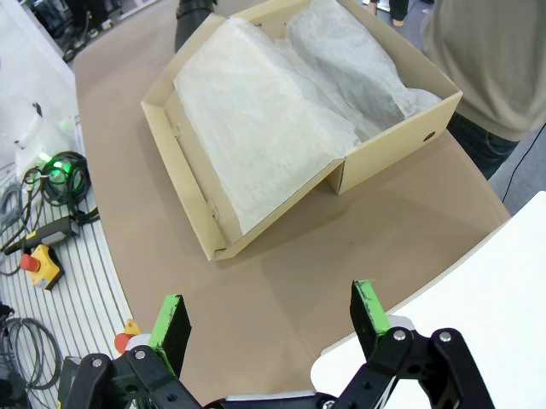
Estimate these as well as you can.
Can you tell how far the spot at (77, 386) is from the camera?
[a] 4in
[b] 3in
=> [b]
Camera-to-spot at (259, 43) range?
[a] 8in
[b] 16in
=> [b]
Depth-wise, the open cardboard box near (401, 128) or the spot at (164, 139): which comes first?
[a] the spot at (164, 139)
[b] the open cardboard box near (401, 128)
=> [b]
